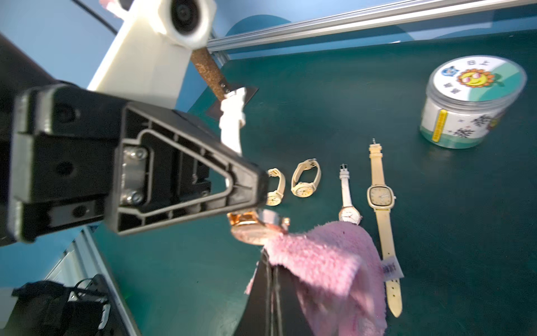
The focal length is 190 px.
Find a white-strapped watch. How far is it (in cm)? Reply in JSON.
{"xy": [303, 189], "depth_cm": 32.9}
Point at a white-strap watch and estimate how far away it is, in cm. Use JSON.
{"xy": [275, 196], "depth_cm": 33.9}
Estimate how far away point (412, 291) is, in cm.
22.4
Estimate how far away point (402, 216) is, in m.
0.268
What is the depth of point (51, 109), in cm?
8.3
